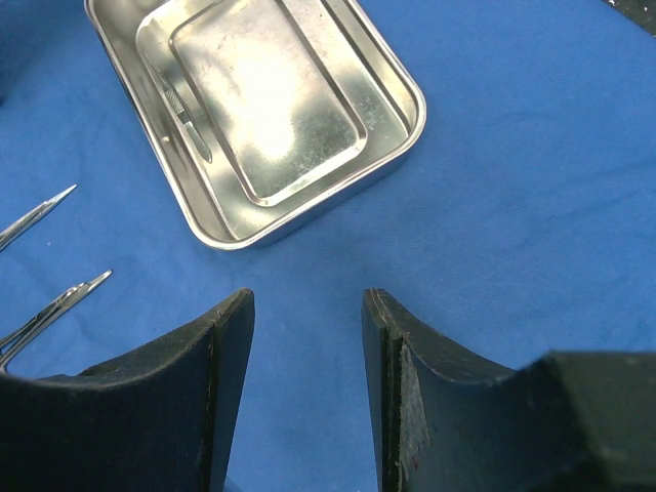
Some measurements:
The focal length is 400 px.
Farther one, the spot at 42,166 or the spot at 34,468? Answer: the spot at 42,166
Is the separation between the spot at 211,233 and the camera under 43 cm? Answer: yes
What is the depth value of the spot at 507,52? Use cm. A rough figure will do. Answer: 27 cm
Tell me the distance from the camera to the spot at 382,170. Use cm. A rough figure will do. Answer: 24 cm
